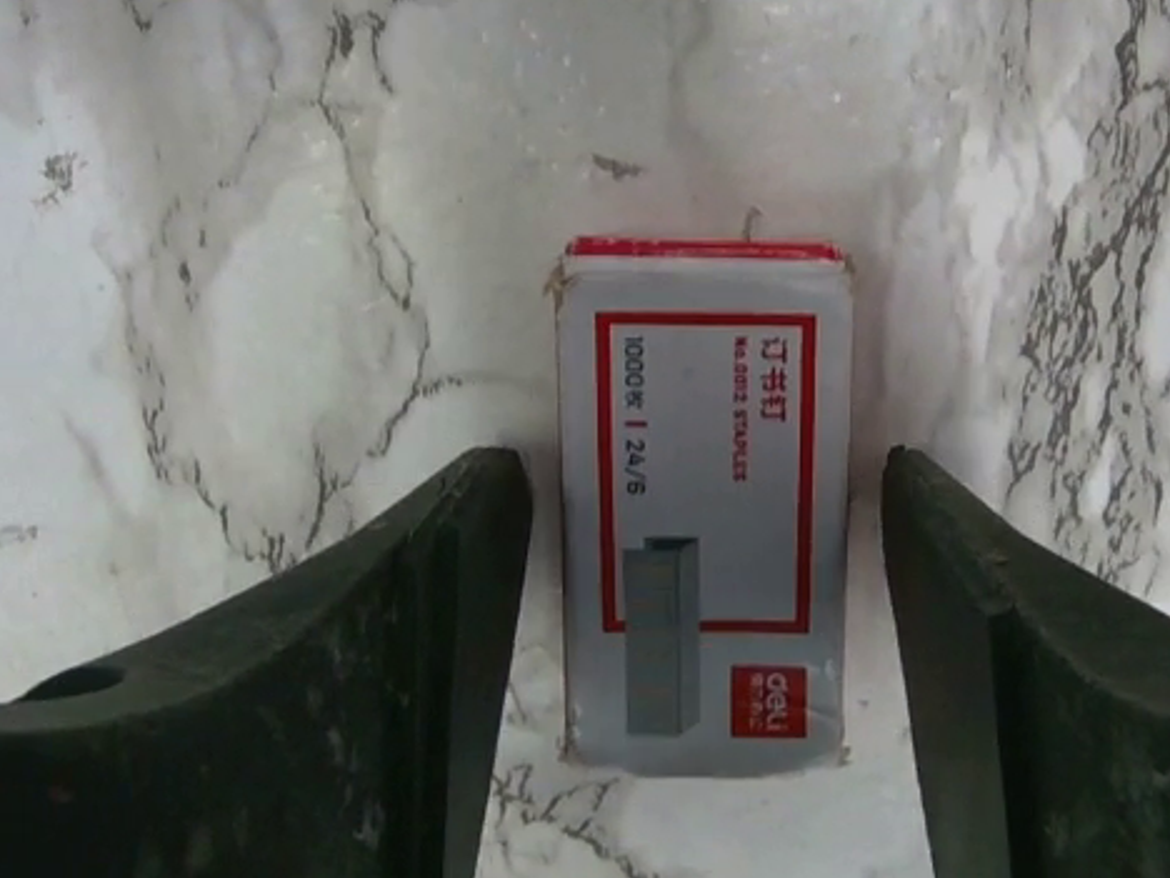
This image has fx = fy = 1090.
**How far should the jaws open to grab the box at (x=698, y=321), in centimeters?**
About 3.6cm

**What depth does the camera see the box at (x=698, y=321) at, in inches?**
About 5.2in

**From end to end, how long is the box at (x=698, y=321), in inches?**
About 2.8in

